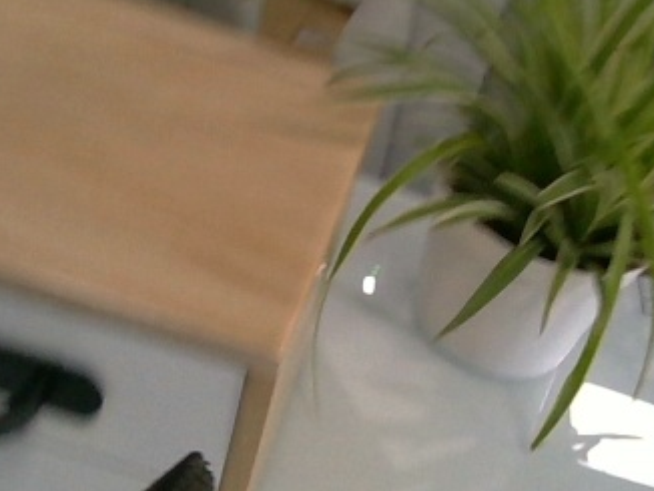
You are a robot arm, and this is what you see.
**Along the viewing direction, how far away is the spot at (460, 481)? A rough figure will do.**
Around 55 centimetres.

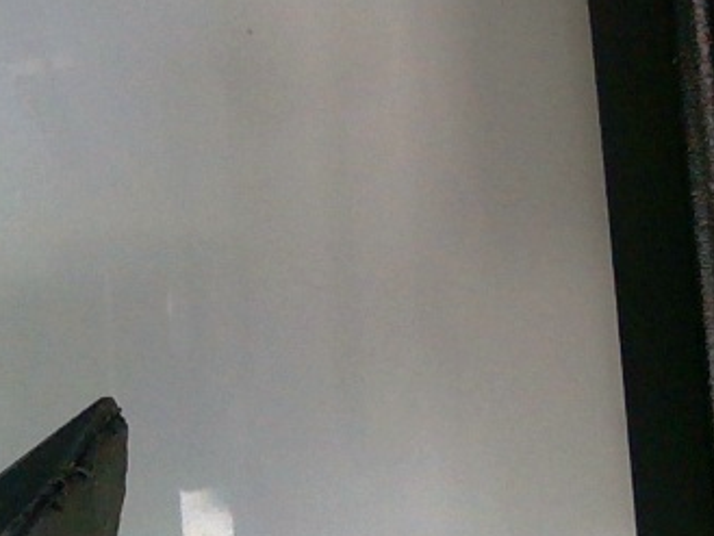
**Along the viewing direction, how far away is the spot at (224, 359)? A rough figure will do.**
Around 23 centimetres.

